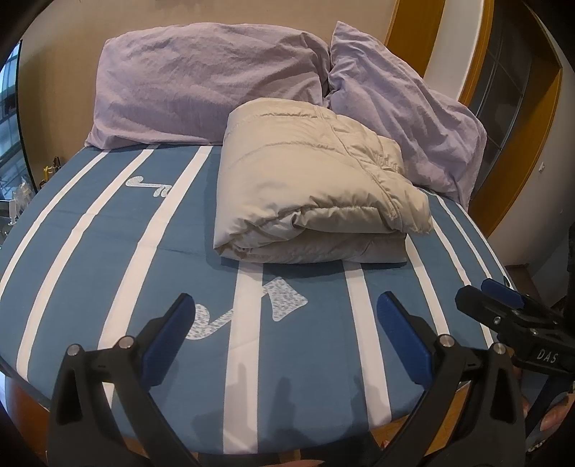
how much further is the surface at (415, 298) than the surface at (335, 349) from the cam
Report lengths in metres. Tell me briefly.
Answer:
by 0.066 m
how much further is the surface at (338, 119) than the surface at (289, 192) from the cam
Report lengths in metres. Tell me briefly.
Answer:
by 0.130 m
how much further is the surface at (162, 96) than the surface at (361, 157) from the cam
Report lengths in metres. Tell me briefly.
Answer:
by 0.081 m
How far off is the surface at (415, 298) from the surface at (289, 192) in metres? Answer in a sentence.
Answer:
It comes to 0.227 m.
